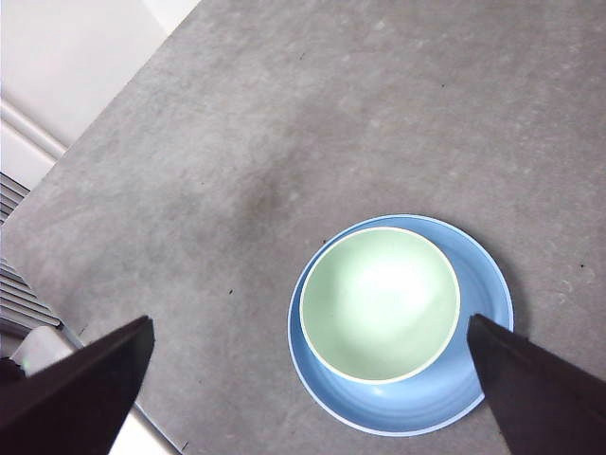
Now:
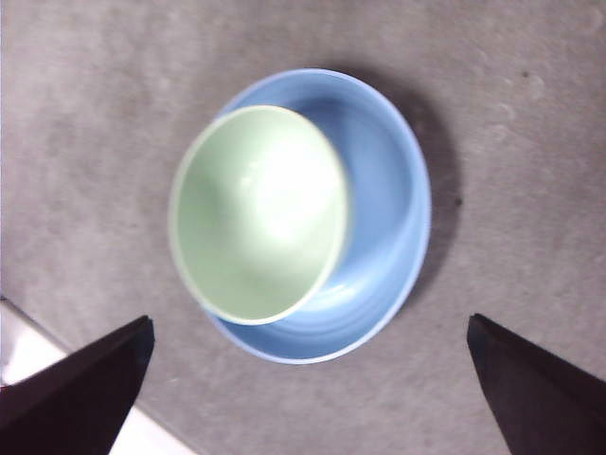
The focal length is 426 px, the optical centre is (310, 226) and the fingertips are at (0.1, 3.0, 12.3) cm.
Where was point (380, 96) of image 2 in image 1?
[481, 247]
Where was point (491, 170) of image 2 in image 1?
[553, 322]
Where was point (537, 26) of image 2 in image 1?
[591, 238]
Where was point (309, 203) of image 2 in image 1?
[406, 308]
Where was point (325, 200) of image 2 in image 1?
[425, 307]
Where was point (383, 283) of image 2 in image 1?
[460, 388]
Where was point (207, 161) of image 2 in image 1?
[336, 255]
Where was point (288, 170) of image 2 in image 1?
[393, 279]
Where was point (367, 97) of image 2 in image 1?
[470, 246]
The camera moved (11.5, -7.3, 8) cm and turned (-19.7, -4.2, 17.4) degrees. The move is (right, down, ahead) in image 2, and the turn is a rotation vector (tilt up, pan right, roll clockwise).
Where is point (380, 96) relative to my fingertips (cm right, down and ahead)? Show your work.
In image 1: (481, 247)
Lens distortion: small
With the camera's turn undone = (481, 247) rotated by (19.7, 4.2, -17.4) degrees = (506, 33)
Shift in x = 506 - 380 = 126 px
Pixels from centre = 506 - 310 = 196 px
Depth = (focal length * move right - pixels from centre * move ahead) / shift = (426 * 11.5 - 196 * 8) / 126 = (4899 - 1568) / 126 = 3331 / 126 = 26.4 cm
Right of the camera = (x - centre x) * depth / focal length = (380 - 310) * 26.4 / 426 = 4.3 cm
Down from the camera = (y - centre y) * depth / focal length = (96 - 226) * 26.4 / 426 = -8.1 cm
Offset = (right, down, depth) - fingertips = (4.3, -8.1, 26.4) - (0.1, 3.0, 12.3) = (4.2, -11.1, 14.1) cm
Between the fingers? no
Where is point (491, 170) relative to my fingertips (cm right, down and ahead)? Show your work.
In image 1: (553, 322)
Lens distortion: small
With the camera's turn undone = (553, 322) rotated by (19.7, 4.2, -17.4) degrees = (595, 90)
Shift in x = 595 - 491 = 104 px
Pixels from centre = 595 - 310 = 285 px
Depth = (focal length * move right - pixels from centre * move ahead) / shift = (426 * 11.5 - 285 * 8) / 104 = (4899 - 2280) / 104 = 2619 / 104 = 25.2 cm
Right of the camera = (x - centre x) * depth / focal length = (491 - 310) * 25.2 / 426 = 10.7 cm
Down from the camera = (y - centre y) * depth / focal length = (170 - 226) * 25.2 / 426 = -3.3 cm
Offset = (right, down, depth) - fingertips = (10.7, -3.3, 25.2) - (0.1, 3.0, 12.3) = (10.6, -6.3, 12.9) cm
Between the fingers? no
